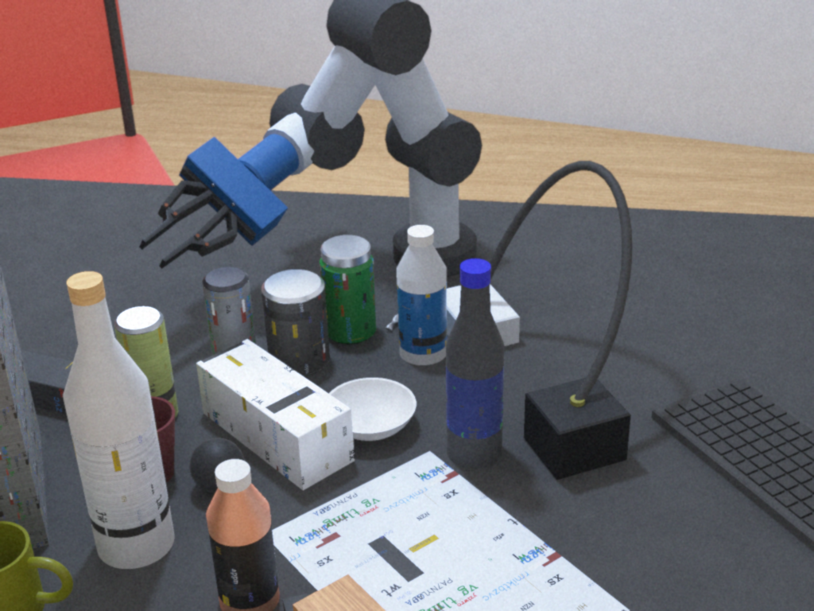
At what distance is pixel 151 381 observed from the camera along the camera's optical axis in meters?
1.284

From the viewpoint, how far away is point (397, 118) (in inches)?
58.49

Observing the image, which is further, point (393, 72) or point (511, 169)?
point (511, 169)

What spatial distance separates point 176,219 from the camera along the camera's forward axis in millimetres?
1386

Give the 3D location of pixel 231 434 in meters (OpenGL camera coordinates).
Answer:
(-0.196, -0.144, -1.306)

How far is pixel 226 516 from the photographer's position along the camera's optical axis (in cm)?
101.5

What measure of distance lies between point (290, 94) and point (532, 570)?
2.400 ft

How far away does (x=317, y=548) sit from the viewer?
1.150m

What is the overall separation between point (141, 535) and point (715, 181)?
9.544 ft

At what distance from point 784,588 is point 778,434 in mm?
216

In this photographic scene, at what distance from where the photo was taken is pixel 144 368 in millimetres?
1274

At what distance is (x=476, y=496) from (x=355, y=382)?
0.213m

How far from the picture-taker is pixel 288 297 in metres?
1.346

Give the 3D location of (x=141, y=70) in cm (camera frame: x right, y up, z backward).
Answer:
(-106.1, 93.7, -467.4)

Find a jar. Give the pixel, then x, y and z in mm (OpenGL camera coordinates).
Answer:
(348, 289), at (-70, 20, -1410)

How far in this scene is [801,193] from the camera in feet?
11.805

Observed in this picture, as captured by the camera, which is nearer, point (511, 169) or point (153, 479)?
point (153, 479)

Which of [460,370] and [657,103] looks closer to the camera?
[460,370]
